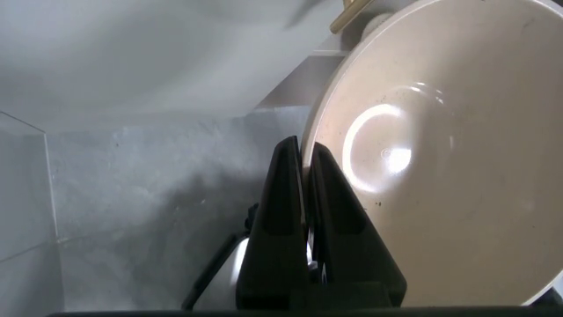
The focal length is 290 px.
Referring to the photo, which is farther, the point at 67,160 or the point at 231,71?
the point at 67,160

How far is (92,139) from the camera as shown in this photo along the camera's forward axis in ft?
2.056

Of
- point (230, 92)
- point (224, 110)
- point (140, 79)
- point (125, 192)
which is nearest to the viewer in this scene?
point (140, 79)

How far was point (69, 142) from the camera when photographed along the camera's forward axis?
0.608 meters

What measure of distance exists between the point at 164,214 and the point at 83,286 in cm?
21.5

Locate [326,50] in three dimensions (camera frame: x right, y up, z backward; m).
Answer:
(0.064, 0.158, -0.413)

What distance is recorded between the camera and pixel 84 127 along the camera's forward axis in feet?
1.531

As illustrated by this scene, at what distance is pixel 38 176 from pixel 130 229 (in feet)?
0.671

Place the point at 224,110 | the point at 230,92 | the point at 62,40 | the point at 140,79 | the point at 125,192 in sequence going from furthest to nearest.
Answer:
1. the point at 125,192
2. the point at 224,110
3. the point at 230,92
4. the point at 140,79
5. the point at 62,40

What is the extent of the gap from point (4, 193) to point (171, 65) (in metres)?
0.384

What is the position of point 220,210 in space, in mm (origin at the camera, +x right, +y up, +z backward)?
(-157, -125, -735)

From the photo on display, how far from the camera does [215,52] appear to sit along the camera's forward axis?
28.8 centimetres

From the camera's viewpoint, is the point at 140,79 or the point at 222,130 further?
the point at 222,130

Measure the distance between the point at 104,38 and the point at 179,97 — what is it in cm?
19.0

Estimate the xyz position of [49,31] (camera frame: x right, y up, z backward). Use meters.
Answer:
(-0.163, 0.091, -0.200)

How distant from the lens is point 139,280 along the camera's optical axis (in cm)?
65.3

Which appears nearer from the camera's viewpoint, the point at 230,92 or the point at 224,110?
the point at 230,92

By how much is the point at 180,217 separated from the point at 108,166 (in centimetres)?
19.7

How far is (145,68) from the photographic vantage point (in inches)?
11.51

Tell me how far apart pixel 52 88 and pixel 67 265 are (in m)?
0.471

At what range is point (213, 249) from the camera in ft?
2.367

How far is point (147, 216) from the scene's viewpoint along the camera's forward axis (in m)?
0.664

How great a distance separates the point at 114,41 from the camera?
230 millimetres
